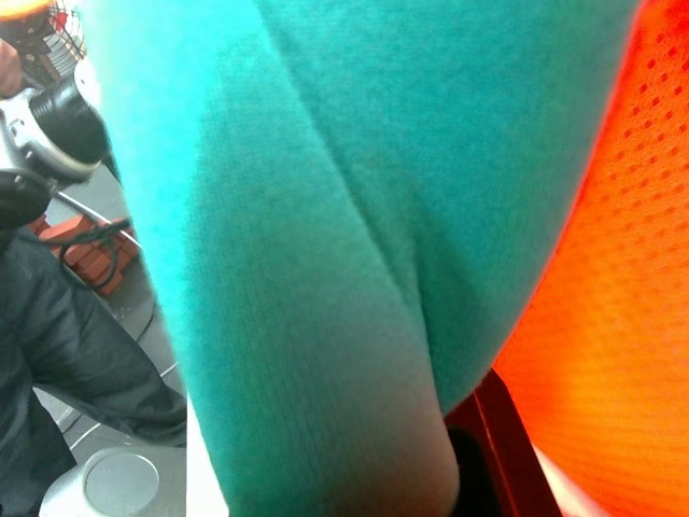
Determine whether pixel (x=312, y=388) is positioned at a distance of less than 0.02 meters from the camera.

No.

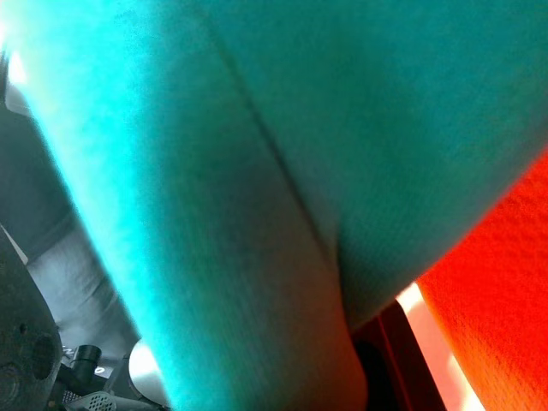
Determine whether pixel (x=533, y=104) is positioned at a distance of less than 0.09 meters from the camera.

Yes.

